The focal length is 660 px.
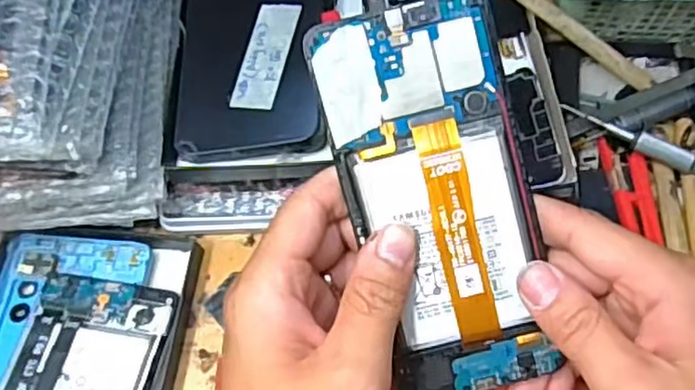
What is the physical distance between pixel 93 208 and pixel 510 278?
20.6 centimetres

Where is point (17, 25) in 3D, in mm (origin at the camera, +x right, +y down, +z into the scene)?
(-137, -72, 303)

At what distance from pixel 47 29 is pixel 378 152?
157 millimetres

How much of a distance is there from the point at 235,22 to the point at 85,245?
145 millimetres

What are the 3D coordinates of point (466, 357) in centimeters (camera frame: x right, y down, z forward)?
(5.0, 6.9, 27.4)

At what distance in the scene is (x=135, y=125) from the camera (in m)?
0.35

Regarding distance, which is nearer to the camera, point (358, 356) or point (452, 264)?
point (358, 356)

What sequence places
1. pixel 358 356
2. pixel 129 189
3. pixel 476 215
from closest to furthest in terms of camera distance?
pixel 358 356, pixel 476 215, pixel 129 189

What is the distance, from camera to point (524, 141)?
1.157 ft

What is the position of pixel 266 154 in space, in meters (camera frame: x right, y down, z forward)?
(-0.039, -0.020, 0.348)

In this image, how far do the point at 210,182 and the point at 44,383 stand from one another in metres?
0.12

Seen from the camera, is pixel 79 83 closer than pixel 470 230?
No

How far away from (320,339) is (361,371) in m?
0.02

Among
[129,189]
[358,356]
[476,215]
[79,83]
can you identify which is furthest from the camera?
[129,189]

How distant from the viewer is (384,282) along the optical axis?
25.2 cm

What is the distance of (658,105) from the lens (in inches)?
13.84

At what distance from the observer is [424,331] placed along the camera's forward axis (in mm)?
270

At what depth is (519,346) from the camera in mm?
270

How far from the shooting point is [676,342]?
0.22 metres

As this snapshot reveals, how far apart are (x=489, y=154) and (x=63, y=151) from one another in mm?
178

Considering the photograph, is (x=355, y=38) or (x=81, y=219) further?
(x=81, y=219)

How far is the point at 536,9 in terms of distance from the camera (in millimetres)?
374

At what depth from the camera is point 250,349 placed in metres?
0.24
